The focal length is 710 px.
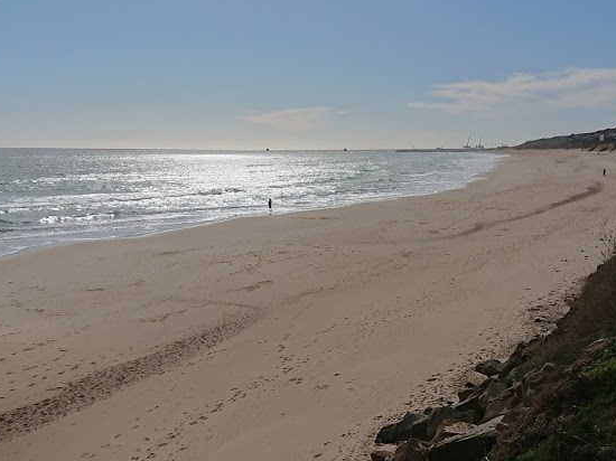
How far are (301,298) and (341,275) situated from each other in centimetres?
240

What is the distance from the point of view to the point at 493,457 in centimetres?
500

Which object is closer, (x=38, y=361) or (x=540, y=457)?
(x=540, y=457)

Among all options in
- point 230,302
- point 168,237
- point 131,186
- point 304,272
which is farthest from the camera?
point 131,186

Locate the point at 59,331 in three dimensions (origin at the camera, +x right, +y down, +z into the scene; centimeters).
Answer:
(-455, 188, 1329)

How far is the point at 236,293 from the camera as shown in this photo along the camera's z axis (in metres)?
16.0

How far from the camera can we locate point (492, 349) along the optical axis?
10.5 meters

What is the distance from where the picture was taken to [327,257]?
20.3 meters

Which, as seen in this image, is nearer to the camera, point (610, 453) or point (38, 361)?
point (610, 453)

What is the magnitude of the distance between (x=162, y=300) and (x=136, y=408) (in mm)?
6176

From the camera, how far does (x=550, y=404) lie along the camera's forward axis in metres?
5.55

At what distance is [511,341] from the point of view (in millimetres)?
10765

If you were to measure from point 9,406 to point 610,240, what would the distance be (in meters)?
15.2

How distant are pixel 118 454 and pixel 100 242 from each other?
17045 mm

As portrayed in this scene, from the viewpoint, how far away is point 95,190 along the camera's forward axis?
5255 cm

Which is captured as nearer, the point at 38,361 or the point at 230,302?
the point at 38,361

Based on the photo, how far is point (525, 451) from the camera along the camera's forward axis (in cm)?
465

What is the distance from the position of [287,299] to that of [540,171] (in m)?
53.6

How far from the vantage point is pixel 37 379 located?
35.5 feet

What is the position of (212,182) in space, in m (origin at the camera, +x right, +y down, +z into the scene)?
(-8.61, -4.25, 65.41)

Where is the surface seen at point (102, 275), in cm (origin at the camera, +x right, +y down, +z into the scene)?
(-519, 117, 1831)

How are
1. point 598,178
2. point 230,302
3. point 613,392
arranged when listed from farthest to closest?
point 598,178 → point 230,302 → point 613,392

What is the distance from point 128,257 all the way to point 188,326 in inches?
319
